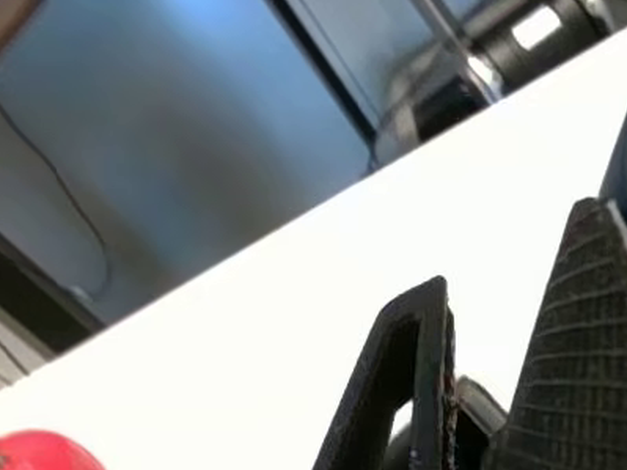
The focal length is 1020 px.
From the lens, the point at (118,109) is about 1.69 meters away.
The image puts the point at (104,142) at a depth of 1.72 meters.
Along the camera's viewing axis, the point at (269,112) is 1.74 meters out.
